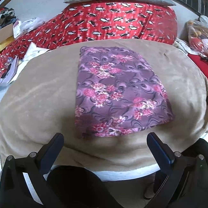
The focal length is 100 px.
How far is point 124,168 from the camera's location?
0.439ft

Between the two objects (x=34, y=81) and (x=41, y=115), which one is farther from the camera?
(x=34, y=81)

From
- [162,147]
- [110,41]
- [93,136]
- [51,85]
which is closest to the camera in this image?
[162,147]

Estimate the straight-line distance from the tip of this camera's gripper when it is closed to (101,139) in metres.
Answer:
0.044

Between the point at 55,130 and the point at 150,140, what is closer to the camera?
the point at 150,140

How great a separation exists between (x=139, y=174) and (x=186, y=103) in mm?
227

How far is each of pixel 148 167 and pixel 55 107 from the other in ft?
0.764

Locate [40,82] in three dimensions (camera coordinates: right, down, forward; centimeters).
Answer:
(-21.5, -7.3, 27.7)

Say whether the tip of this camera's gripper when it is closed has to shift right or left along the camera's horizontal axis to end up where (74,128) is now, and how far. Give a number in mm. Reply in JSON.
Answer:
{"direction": "left", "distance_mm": 60}

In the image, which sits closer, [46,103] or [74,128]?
[74,128]

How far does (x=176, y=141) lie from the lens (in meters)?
0.154

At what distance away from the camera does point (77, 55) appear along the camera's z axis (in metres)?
0.334

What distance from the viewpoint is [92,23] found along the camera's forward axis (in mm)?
419

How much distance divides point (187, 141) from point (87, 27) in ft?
2.176

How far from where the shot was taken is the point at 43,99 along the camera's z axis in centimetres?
23.6

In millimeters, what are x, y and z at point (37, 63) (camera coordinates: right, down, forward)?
(-322, -196, 362)

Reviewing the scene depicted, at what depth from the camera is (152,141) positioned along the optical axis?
84mm

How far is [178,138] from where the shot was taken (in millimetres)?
159

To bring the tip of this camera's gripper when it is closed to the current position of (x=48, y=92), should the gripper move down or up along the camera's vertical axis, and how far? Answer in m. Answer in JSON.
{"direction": "up", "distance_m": 0.070}

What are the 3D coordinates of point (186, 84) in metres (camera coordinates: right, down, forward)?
(0.283, -0.069, 0.246)

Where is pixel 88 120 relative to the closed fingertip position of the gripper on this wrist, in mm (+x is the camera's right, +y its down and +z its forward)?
(-29, -8, 41)

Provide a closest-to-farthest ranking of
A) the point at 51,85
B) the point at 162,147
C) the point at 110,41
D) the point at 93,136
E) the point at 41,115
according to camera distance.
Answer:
the point at 162,147 → the point at 93,136 → the point at 41,115 → the point at 51,85 → the point at 110,41

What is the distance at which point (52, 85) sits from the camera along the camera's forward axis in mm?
261

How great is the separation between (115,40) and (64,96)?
376 millimetres

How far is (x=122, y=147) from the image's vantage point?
15.5 cm

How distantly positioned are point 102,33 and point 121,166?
2.034 feet

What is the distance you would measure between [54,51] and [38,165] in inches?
19.97
